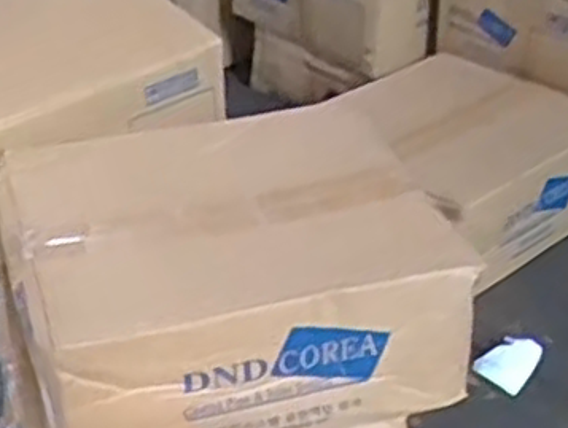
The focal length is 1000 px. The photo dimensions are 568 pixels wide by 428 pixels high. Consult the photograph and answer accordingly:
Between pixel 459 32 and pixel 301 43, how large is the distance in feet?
0.752

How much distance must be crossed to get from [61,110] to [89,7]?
18.0 centimetres

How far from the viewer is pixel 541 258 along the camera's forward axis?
118.8 cm

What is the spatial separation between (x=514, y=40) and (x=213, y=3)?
495mm

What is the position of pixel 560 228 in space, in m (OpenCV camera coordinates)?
(0.341, 0.017, 1.211)

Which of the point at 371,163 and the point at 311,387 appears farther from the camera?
the point at 371,163

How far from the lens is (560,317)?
1084mm

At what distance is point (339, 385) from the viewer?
73.1 cm

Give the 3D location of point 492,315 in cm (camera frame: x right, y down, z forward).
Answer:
(23.4, 11.4, 110.4)

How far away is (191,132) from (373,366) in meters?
0.284

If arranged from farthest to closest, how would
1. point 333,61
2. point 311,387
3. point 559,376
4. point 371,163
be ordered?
point 333,61 → point 559,376 → point 371,163 → point 311,387

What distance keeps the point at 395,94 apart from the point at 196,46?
26.9cm

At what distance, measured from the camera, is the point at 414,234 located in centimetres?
76.3

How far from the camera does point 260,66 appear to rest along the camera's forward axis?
1561 mm

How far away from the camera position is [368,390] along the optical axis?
0.744m

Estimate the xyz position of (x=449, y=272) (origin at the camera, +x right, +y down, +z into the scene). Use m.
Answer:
(0.119, 0.042, 0.712)

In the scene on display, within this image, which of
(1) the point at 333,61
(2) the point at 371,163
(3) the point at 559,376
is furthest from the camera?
(1) the point at 333,61

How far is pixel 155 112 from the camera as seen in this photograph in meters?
0.997

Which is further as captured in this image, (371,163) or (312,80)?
(312,80)

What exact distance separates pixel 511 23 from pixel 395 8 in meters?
0.157

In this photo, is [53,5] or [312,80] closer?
[53,5]

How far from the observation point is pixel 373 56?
54.20 inches

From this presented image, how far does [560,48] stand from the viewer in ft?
4.121
